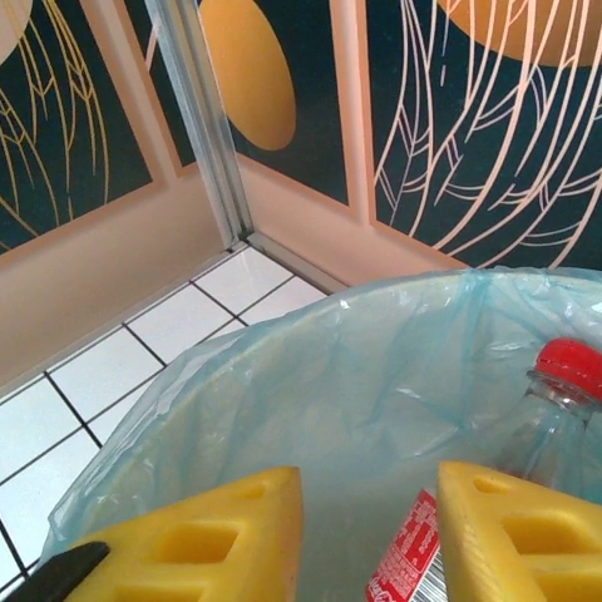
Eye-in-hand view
Where does the blue-green bag liner sit laterally compared with the fingertips? Measure in centimeters. Format: JSON Positive means right.
Answer: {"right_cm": 0.8}
teleop check: sideways distance from claw to the red-capped bottle @ (537, 439)? Measure in centimeters. Format: JSON Count right as positive.
Answer: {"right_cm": 8.1}
Still short of the red-capped bottle @ (537, 439) after the jaws advance 16 cm straight ahead? Format: JSON
Answer: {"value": false}
Tool tip moves 20 cm along its heading. Still short of the blue-green bag liner afterwards? Format: JSON
Answer: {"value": false}
